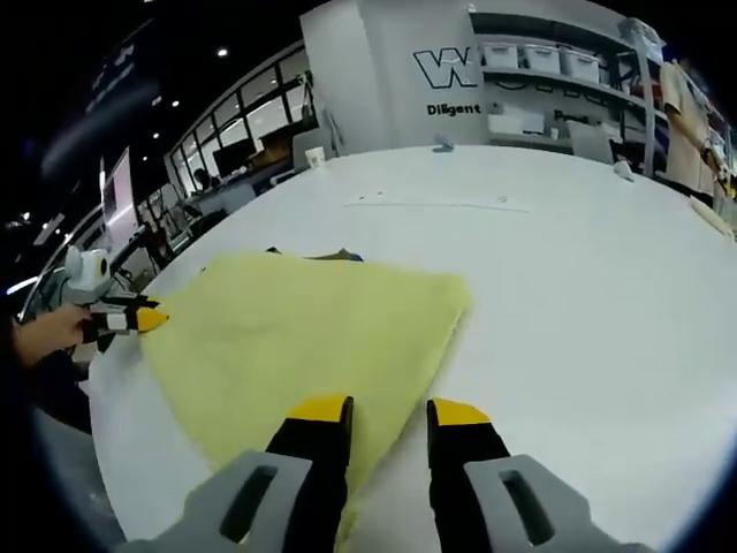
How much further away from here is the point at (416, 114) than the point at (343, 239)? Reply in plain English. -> The point at (416, 114) sits deeper in the scene than the point at (343, 239), by 172 centimetres.
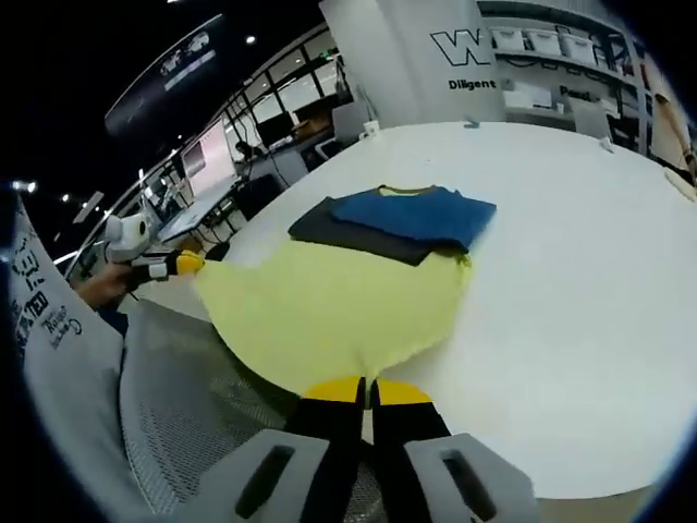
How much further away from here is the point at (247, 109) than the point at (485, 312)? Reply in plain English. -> The point at (247, 109) sits deeper in the scene than the point at (485, 312), by 360 centimetres.
